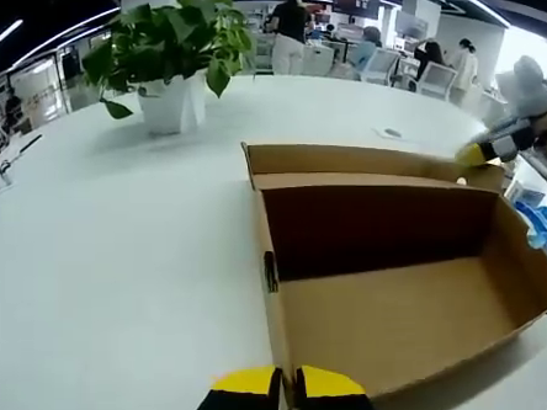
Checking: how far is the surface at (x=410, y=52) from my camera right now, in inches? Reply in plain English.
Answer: The estimated depth of the surface at (x=410, y=52) from the camera is 111.1 inches.
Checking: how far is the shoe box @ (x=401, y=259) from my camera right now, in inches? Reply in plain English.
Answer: The estimated depth of the shoe box @ (x=401, y=259) from the camera is 10.0 inches.
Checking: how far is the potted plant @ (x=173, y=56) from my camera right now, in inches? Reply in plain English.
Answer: The estimated depth of the potted plant @ (x=173, y=56) from the camera is 14.3 inches.
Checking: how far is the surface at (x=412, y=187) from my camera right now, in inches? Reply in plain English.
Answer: The estimated depth of the surface at (x=412, y=187) from the camera is 8.1 inches.
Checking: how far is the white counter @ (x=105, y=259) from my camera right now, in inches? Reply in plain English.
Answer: The estimated depth of the white counter @ (x=105, y=259) from the camera is 10.1 inches.
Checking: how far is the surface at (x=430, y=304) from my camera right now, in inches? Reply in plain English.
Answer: The estimated depth of the surface at (x=430, y=304) from the camera is 8.3 inches.
